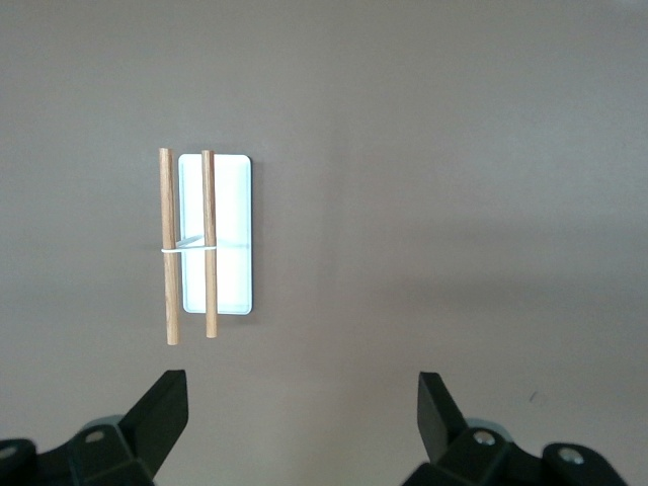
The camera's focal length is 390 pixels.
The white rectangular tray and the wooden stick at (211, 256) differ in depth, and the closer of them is the wooden stick.
